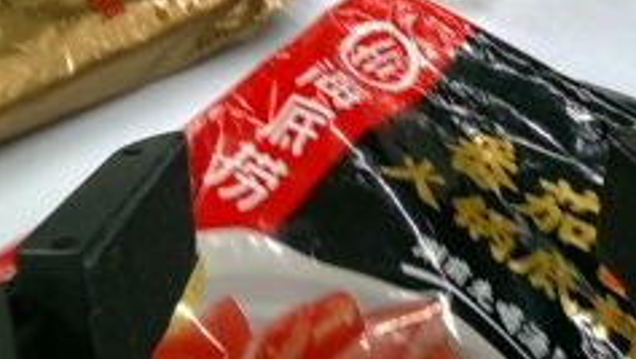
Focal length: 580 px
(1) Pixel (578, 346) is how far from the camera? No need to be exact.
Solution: The depth is 13 cm.
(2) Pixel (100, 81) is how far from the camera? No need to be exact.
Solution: The depth is 20 cm.
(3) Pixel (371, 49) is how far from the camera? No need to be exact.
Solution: The depth is 19 cm.
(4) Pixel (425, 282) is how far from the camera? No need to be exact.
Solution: The depth is 13 cm.
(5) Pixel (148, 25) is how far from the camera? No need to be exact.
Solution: The depth is 20 cm.
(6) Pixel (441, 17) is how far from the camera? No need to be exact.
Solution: The depth is 19 cm.
